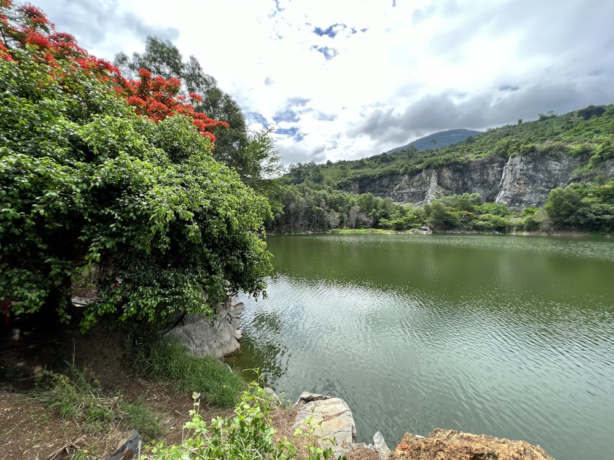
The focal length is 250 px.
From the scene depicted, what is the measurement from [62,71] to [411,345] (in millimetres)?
12759

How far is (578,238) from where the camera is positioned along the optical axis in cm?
4372

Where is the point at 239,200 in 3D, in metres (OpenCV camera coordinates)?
(-1.71, -0.74, 6.33)

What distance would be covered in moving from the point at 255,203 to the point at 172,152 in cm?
257

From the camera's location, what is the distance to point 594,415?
20.4 feet

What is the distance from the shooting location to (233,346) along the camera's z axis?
856 centimetres

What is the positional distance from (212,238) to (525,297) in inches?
670

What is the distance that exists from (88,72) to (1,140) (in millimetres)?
3688

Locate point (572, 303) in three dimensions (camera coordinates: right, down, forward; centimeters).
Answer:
(1385, 383, 1296)

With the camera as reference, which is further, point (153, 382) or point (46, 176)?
point (153, 382)

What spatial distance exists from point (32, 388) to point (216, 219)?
12.9ft

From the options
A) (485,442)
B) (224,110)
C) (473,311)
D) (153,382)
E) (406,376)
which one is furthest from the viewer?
(224,110)

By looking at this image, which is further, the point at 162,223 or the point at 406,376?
the point at 406,376

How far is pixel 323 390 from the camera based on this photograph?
6.93m

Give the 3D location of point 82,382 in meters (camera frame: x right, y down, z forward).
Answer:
(-3.78, 2.57, 4.18)

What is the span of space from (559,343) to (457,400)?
6.09m

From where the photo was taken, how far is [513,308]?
1246cm

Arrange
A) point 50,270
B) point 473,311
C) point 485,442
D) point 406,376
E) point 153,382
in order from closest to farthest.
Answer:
point 485,442 < point 50,270 < point 153,382 < point 406,376 < point 473,311

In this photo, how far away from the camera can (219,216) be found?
5.92 meters

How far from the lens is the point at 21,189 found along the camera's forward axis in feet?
11.0

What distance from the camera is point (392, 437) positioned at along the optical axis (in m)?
5.61

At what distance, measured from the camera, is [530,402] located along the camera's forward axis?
261 inches
